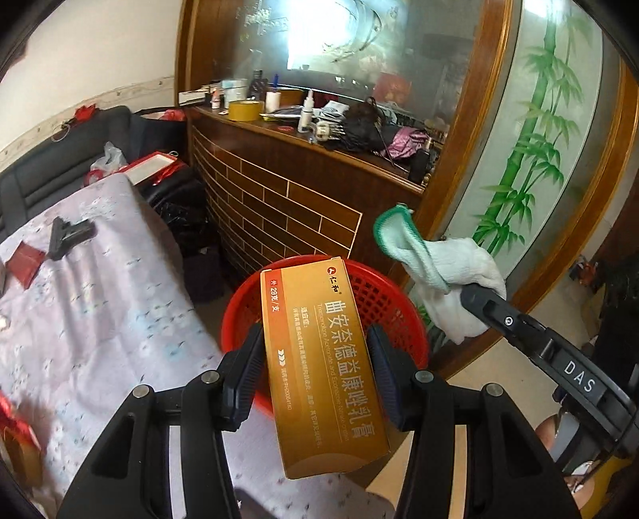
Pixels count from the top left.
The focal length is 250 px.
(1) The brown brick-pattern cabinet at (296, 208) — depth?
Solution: 62cm
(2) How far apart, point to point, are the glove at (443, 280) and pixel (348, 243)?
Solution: 46cm
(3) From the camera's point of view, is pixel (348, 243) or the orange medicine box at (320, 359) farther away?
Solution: pixel (348, 243)
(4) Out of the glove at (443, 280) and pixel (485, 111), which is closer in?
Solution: the glove at (443, 280)
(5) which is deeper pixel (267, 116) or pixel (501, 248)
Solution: pixel (267, 116)
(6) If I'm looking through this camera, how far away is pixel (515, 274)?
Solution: 41cm
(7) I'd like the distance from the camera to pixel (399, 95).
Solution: 45cm
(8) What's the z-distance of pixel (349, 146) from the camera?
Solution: 45cm
